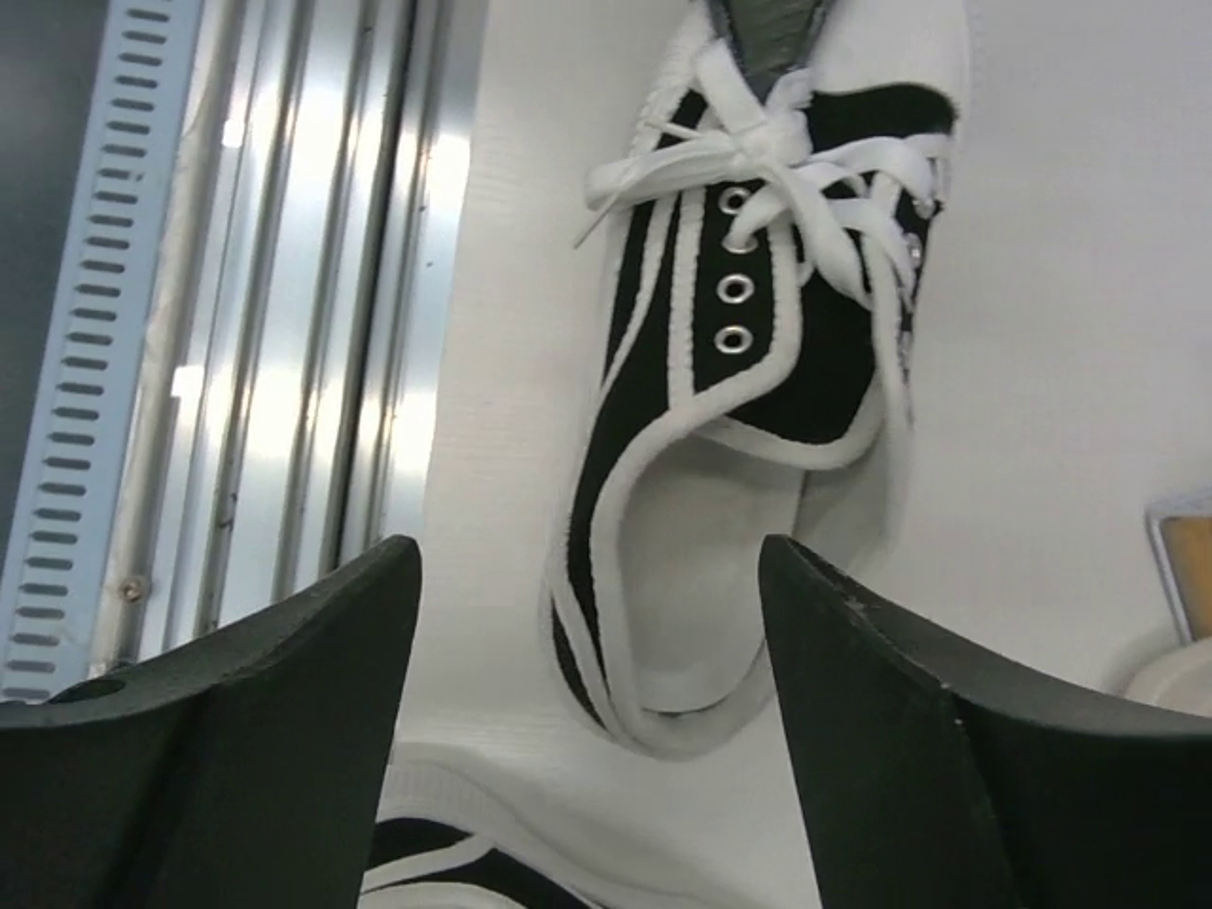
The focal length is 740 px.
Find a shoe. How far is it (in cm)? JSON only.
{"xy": [777, 216], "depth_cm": 18.0}
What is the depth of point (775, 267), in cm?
17.8
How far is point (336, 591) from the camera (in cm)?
11.1
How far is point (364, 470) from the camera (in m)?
0.34
